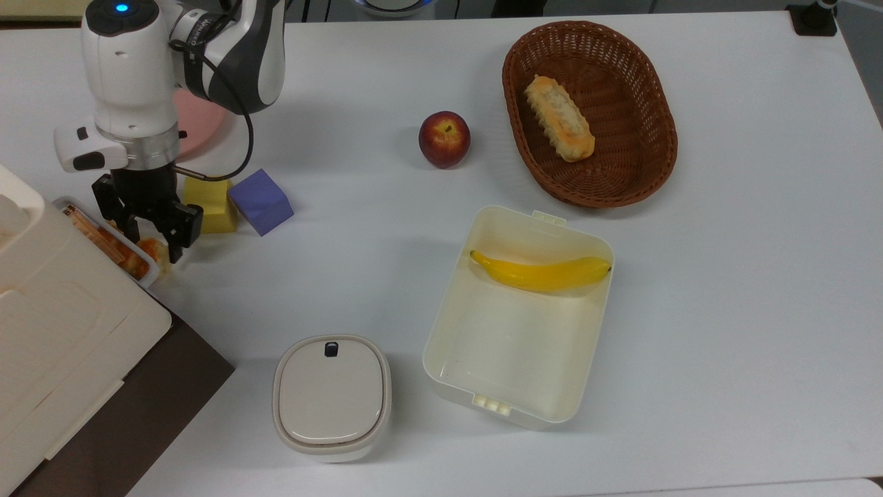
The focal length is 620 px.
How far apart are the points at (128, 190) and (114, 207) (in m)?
0.11
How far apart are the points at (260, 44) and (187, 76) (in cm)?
9.3
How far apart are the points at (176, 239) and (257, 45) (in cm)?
29.4
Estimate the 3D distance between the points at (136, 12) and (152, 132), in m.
0.13
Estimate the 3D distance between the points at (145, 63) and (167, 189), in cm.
18.1
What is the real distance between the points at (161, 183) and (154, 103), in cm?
12.0
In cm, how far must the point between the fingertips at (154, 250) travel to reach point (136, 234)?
3.4
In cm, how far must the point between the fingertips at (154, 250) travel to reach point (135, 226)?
4.1
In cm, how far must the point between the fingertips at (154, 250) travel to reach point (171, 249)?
4.6
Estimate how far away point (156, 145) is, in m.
0.70
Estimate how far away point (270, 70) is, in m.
0.70
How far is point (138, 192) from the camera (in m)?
0.74
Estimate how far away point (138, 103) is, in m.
0.65
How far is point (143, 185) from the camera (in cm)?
73.2
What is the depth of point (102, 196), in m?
0.79
